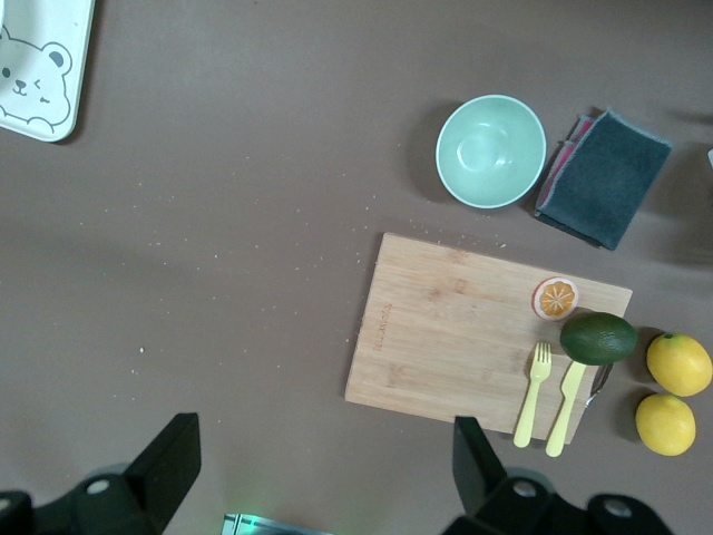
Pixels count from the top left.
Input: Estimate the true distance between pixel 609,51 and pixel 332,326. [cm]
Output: The distance is about 46.8 cm.
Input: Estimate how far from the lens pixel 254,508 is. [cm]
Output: The camera is 65.6 cm from pixel 254,508.
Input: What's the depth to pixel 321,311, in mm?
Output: 573 mm from the camera.
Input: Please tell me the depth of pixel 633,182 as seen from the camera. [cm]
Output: 51.3 cm, roughly.
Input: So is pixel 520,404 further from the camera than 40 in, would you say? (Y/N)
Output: N
